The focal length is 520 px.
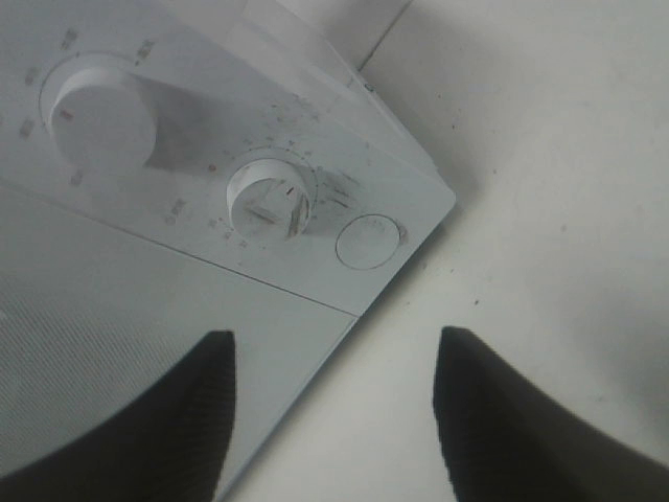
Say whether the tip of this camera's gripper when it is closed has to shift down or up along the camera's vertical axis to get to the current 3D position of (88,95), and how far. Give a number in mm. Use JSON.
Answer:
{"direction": "up", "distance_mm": 80}

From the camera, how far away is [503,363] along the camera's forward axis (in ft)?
0.329

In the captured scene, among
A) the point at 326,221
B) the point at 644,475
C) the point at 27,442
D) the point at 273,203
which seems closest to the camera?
the point at 644,475

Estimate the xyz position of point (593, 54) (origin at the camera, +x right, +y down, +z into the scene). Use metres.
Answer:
(0.132, -0.090, 0.269)

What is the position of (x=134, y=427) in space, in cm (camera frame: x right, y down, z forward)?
(-2.9, 2.9, 7.7)

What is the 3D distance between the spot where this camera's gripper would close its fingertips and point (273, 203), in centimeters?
12.0

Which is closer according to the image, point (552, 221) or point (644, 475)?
point (644, 475)

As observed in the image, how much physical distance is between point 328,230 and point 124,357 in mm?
129

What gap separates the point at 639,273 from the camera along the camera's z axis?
0.202m

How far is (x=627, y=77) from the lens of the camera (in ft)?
0.806

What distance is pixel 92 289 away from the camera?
0.828 ft

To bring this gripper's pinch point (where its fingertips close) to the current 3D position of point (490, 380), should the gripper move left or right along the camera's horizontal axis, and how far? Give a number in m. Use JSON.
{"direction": "right", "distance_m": 0.027}

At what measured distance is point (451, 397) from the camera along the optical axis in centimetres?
10.7

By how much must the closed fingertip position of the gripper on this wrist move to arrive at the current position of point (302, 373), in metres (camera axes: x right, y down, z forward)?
(-0.020, 0.057, 0.201)

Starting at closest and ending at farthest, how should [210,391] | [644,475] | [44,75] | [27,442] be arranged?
[644,475] < [210,391] < [44,75] < [27,442]

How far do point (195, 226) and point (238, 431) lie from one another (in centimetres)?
15.6

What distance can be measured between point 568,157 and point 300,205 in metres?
0.131

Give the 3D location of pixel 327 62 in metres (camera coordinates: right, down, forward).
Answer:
(-0.005, -0.121, 0.375)

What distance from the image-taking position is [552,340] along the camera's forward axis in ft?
0.724

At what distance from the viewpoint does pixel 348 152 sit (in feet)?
0.800

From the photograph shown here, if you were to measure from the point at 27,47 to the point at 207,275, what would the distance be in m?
0.125

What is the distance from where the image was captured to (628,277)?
8.06 inches

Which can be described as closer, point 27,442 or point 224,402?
point 224,402

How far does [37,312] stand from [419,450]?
19.6cm

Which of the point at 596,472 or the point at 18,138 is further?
the point at 18,138

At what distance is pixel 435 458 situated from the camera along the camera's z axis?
0.250 m

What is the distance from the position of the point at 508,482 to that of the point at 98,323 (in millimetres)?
235
